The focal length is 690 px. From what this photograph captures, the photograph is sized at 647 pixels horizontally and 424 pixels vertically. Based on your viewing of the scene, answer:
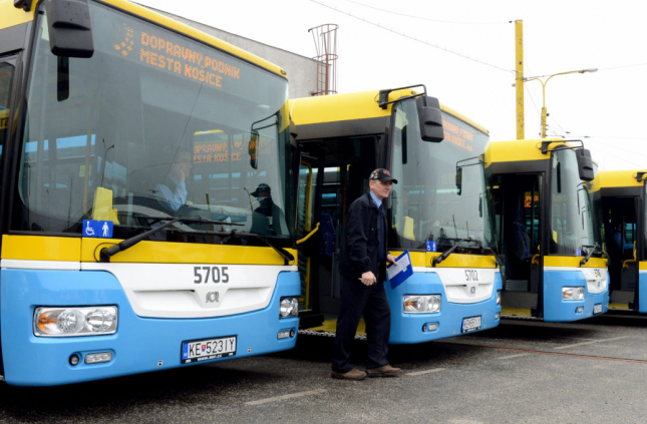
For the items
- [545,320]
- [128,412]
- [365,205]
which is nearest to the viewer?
[128,412]

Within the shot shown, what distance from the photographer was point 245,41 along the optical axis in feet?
85.1

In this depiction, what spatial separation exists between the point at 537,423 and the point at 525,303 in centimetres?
577

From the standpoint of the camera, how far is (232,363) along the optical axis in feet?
25.2

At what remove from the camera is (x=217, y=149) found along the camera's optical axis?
5487 millimetres

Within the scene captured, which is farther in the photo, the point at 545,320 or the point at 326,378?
the point at 545,320

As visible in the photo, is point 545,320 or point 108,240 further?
point 545,320

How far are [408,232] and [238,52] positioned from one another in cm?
262

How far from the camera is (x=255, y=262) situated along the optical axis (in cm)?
576

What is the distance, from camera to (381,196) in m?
6.75

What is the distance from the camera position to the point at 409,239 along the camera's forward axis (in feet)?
23.7

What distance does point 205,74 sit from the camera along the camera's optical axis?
558 centimetres

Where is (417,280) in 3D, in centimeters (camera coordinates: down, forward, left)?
(71, 709, -98)

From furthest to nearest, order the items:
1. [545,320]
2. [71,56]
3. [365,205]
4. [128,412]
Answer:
1. [545,320]
2. [365,205]
3. [128,412]
4. [71,56]

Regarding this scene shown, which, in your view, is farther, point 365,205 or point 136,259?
point 365,205

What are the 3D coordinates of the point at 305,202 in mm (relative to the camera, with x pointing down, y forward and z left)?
(-109, 8261, 217)

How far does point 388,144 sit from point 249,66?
6.05ft

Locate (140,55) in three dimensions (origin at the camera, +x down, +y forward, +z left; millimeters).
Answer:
(-1157, 5074, 1349)

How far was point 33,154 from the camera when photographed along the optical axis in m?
4.42

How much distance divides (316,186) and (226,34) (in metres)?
18.4

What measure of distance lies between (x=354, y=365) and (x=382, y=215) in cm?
184

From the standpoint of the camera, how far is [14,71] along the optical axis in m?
4.56

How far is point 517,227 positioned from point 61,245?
7836 mm
